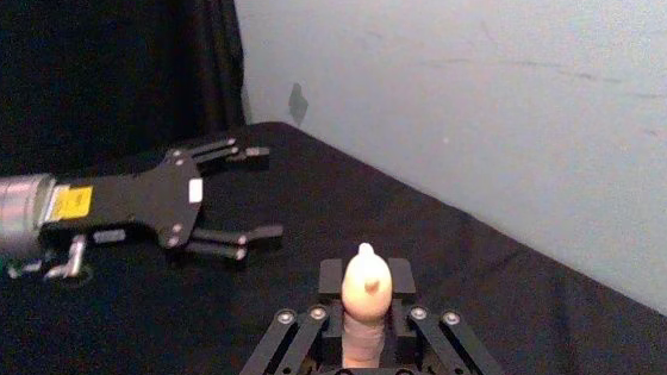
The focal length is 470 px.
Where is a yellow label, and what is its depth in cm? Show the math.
Pixel: (72, 201)
Endpoints: (54, 203), (91, 202)
Span in pixels = √((91 - 54)² + (203 - 202)²) = 37 px
Real span ≈ 2.3 cm
Depth = focal length × real span / span in pixels = 470 × 2.3 / 37 = 29.2 cm
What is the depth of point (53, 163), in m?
0.858
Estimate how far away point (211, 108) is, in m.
0.945
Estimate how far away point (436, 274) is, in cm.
42.4
